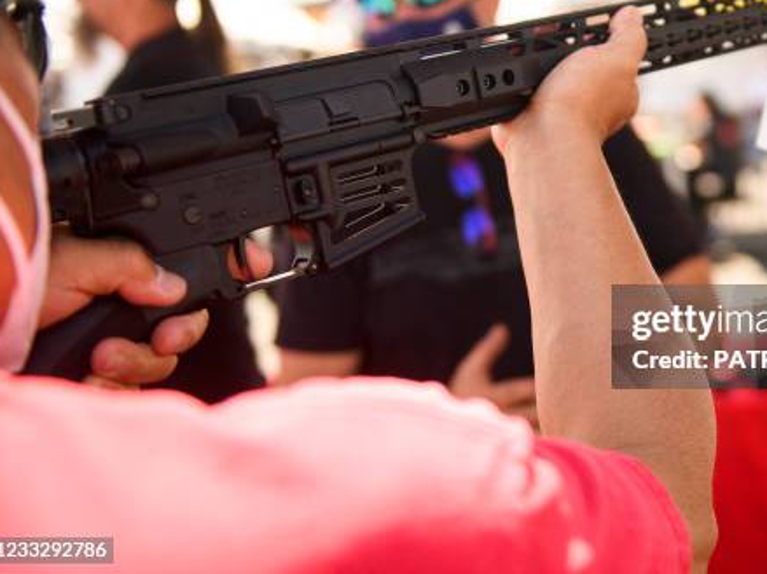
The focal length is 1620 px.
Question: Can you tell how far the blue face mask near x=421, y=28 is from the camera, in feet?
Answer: It's 7.3 ft away.

